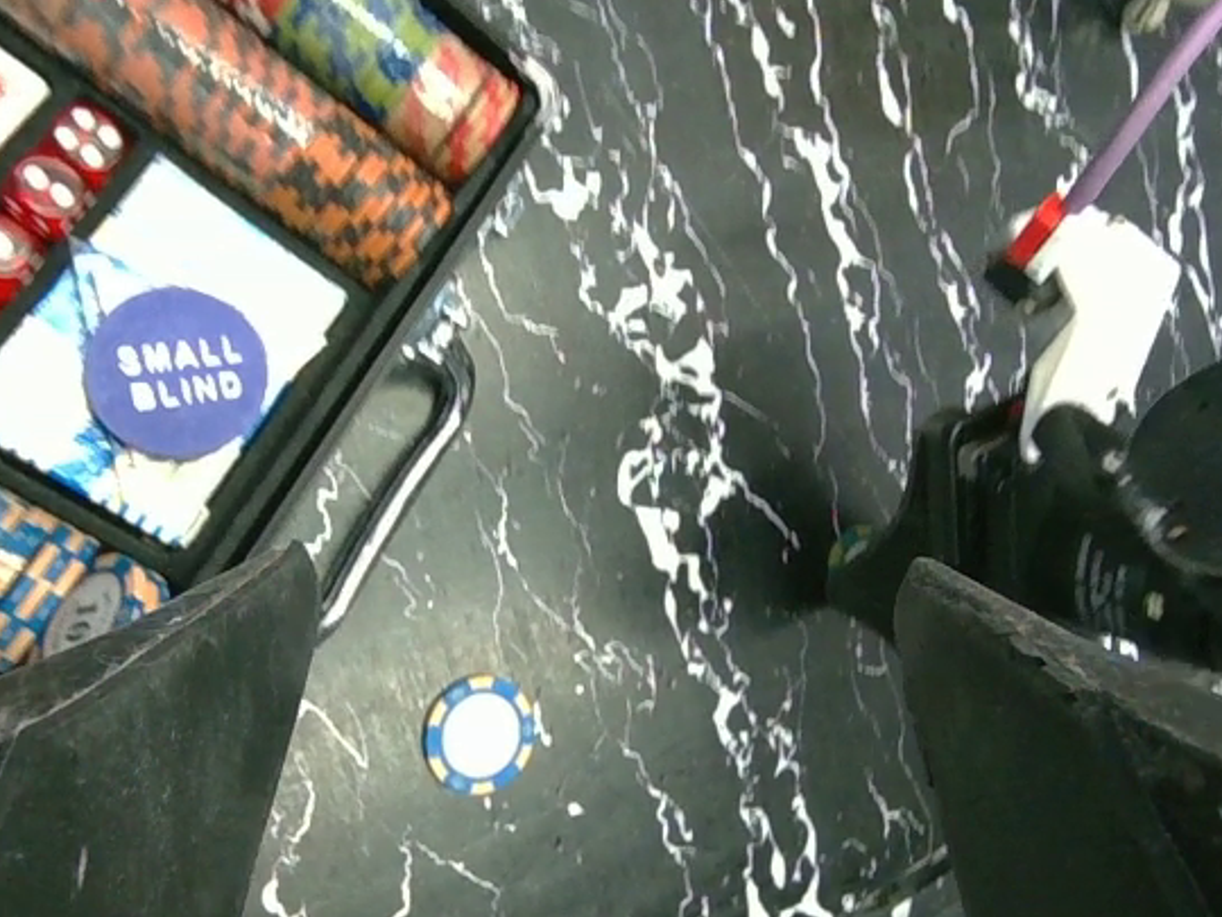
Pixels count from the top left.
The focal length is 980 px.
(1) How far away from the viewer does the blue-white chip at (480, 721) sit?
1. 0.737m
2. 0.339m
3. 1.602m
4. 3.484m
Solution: 2.
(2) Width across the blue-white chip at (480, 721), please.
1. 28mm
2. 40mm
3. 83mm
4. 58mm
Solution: 2.
